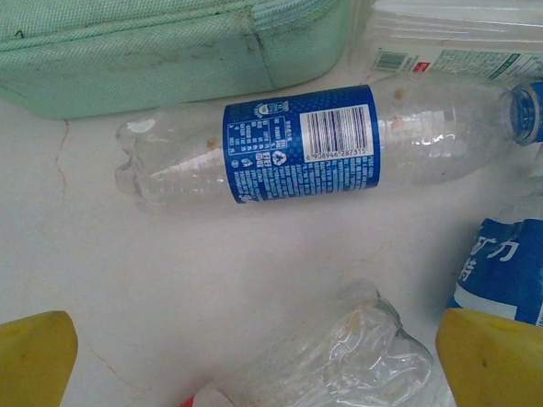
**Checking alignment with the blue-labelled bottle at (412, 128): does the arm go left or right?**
right

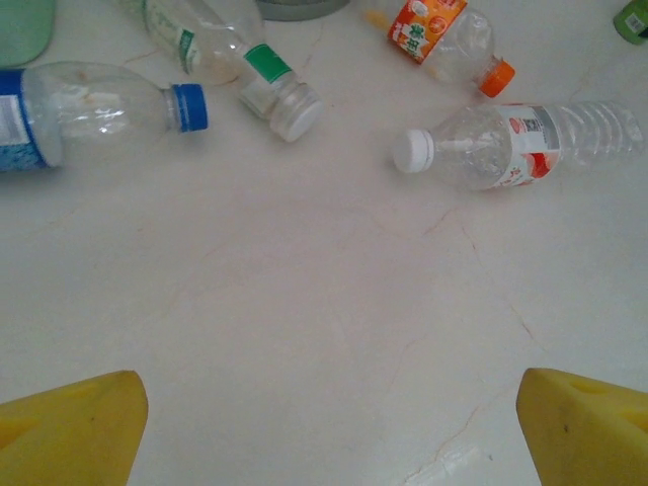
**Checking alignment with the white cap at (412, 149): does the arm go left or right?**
right

